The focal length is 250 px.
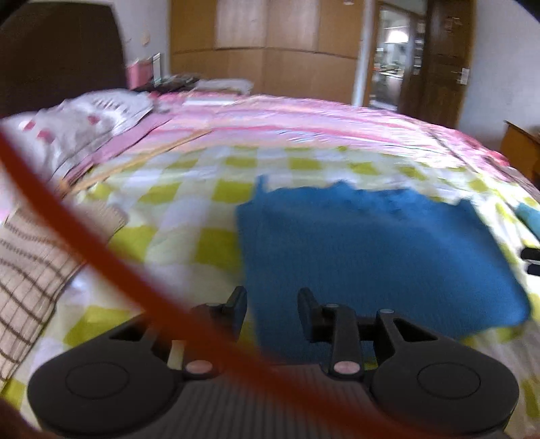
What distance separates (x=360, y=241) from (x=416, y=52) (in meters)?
4.162

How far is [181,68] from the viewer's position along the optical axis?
5.729 feet

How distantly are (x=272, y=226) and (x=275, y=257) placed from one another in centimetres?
4.8

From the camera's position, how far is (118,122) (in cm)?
51.4

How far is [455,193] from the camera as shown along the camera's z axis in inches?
15.62

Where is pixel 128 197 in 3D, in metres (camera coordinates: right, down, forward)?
(-0.209, -0.054, 0.319)

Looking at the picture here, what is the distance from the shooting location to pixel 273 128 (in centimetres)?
63.8

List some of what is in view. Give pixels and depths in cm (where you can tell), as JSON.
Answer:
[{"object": "green-and-white checked sheet", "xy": [189, 209], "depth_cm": 29.5}, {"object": "red cable", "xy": [101, 257]}, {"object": "grey-pink pillow", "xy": [84, 125], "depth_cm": 39.1}, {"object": "pink bedspread", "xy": [304, 115], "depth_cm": 78.1}, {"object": "blue knitted garment", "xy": [378, 257], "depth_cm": 23.2}, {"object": "beige checked garment", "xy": [37, 267]}]

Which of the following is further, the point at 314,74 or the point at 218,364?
the point at 314,74

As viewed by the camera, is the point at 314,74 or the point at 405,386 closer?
the point at 405,386

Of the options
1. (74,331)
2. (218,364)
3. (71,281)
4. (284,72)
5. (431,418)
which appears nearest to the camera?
(431,418)

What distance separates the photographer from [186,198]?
317 mm

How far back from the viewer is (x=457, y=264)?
0.221 meters

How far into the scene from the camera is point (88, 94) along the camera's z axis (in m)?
0.511

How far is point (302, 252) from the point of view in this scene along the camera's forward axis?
0.769ft

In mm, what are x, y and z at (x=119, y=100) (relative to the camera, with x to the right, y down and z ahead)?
(-434, -381, 544)

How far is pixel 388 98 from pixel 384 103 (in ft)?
1.113

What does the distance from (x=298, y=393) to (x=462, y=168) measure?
730 mm
